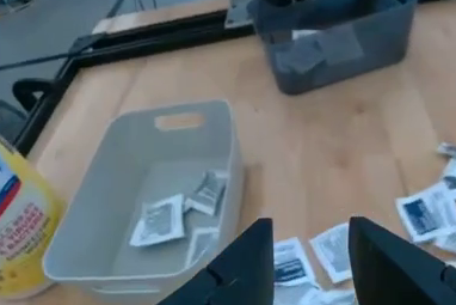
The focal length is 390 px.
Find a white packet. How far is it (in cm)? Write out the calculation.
Pixel: (429, 212)
Edge pixels: (403, 224), (455, 203)
Span in the image = √((455 - 403)² + (224 - 203)²) = 56 px
Actual span ≈ 5.1 cm
Depth = focal length · actual span / span in the image = 390 · 5.1 / 56 = 35.5 cm
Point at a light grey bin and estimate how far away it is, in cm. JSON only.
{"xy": [155, 157], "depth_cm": 45.1}
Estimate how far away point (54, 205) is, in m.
0.374
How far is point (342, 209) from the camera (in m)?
0.372
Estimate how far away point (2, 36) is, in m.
3.271
